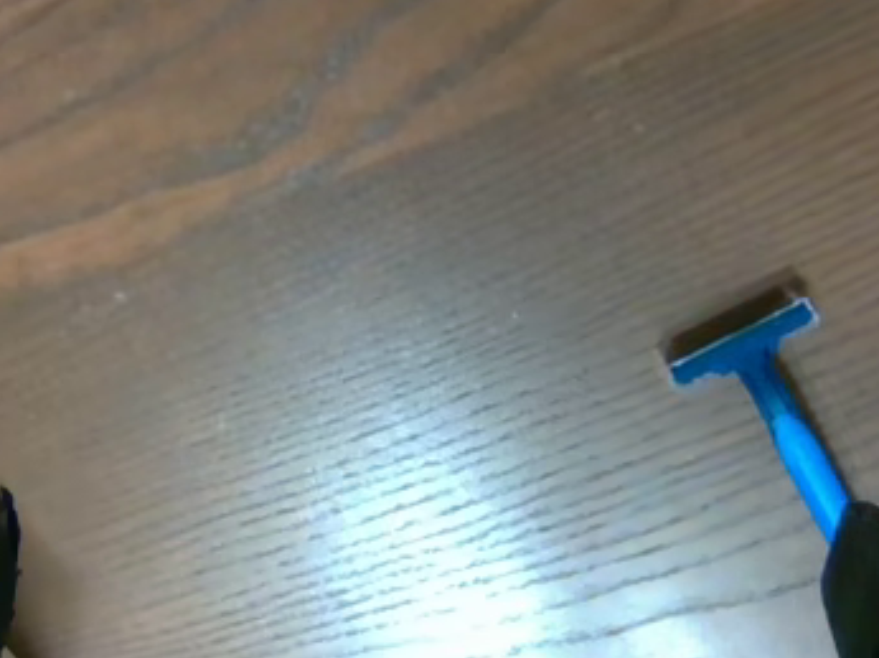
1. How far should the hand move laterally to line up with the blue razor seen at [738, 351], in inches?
3.5 to the right
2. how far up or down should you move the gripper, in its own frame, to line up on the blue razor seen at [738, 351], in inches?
1.8 down
